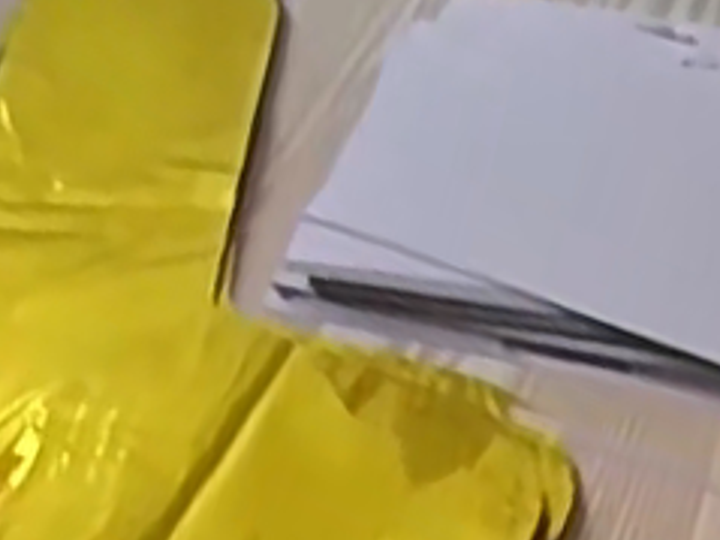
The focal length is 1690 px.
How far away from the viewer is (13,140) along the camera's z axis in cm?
72.6

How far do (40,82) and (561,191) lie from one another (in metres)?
0.254

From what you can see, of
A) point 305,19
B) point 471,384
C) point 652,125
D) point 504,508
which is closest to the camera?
point 504,508

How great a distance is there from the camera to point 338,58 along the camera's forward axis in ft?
2.482

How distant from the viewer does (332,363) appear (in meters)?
0.593

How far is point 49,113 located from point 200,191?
93 millimetres

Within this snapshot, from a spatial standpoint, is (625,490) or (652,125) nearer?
(625,490)

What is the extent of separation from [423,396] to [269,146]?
174 millimetres

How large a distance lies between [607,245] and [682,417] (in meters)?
0.083

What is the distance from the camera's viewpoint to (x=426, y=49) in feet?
2.315

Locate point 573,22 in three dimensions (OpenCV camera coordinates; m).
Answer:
(0.092, -0.106, 0.725)

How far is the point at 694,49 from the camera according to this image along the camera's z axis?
0.702 meters

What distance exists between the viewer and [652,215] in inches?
24.73

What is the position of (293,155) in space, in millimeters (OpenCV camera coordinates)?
(-28, -48, 706)

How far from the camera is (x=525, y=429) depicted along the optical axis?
56.1 cm

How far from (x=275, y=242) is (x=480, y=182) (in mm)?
83

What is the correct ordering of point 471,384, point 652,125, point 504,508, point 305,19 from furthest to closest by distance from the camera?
1. point 305,19
2. point 652,125
3. point 471,384
4. point 504,508

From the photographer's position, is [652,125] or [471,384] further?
[652,125]

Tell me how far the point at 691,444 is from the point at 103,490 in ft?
0.629

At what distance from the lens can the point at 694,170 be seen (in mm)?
641

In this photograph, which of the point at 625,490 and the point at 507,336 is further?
the point at 507,336

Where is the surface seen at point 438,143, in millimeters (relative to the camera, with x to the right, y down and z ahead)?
(31, -50, 660)

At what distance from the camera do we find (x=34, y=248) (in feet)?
2.177
